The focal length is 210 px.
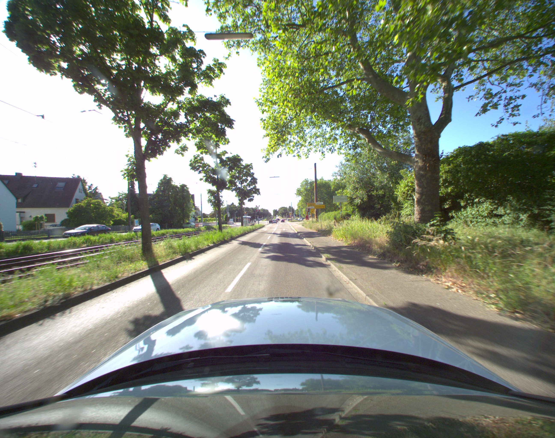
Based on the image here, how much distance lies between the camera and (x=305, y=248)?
10.7 m

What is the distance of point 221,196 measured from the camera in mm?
17913

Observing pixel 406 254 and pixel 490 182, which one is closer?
pixel 406 254

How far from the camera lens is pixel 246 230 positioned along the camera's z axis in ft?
77.5

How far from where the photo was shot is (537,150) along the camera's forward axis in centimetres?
893

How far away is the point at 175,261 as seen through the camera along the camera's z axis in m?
7.59

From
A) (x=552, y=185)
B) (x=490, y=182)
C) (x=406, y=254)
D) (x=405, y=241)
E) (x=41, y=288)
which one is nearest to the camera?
(x=41, y=288)

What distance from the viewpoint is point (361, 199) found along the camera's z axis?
23615mm

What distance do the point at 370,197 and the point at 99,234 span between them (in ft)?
82.9

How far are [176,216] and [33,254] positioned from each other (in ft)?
135

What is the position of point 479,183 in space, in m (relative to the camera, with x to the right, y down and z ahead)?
(9.91, -1.67, 10.39)

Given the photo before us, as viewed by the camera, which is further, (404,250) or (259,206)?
(259,206)

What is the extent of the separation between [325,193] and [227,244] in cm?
6959

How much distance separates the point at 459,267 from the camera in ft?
14.0

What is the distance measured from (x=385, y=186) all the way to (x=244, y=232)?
14.4 m

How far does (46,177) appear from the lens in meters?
36.9

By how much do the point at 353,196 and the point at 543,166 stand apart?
46.1 ft

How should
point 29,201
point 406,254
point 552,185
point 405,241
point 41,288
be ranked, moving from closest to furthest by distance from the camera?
point 41,288 → point 406,254 → point 405,241 → point 552,185 → point 29,201

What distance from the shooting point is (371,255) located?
24.5 feet

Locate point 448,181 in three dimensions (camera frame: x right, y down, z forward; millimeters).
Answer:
(8833, -1915, 10971)

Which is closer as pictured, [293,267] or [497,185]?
[293,267]

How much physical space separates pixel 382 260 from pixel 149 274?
710 centimetres

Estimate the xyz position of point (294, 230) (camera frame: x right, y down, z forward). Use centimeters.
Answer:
(174, 167, 2734)
